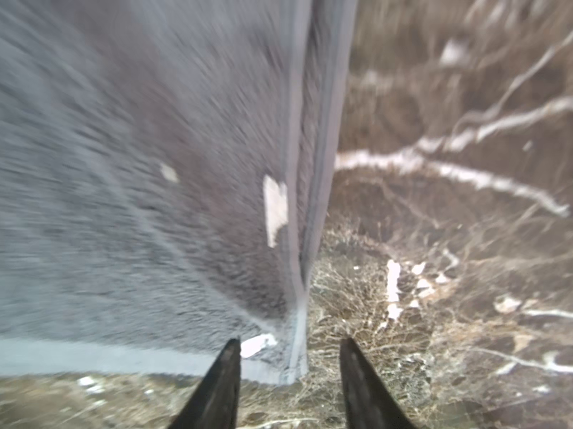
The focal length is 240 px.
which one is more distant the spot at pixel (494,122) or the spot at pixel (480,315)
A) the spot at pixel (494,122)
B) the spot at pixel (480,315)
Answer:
B)
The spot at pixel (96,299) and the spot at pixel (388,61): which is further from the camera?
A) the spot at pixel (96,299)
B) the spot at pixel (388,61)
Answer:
A)
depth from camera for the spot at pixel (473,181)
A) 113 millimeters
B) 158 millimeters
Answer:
A)
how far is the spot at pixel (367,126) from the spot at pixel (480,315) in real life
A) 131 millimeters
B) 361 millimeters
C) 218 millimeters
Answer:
A)
